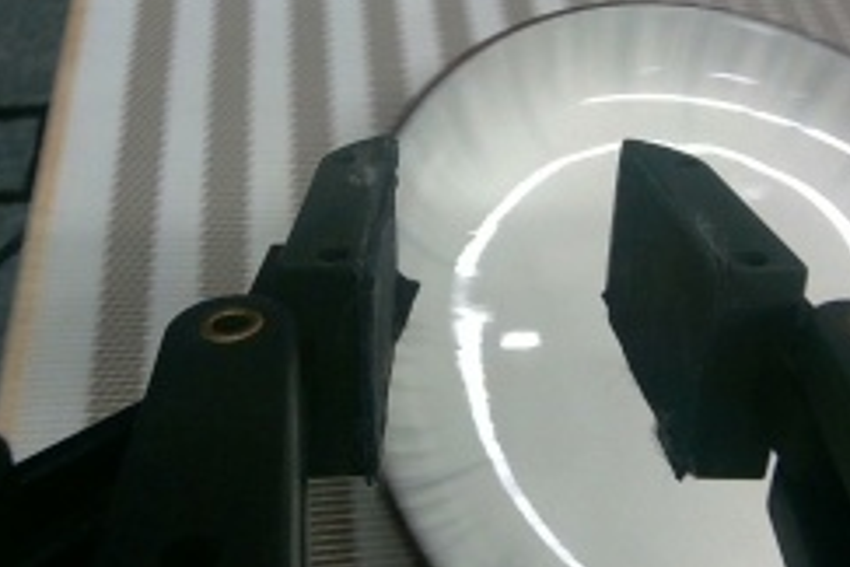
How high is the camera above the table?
17.4cm.
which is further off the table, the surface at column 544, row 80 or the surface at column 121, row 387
The surface at column 544, row 80.
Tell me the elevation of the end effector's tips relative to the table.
7.7cm.
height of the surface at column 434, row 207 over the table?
1.7cm.
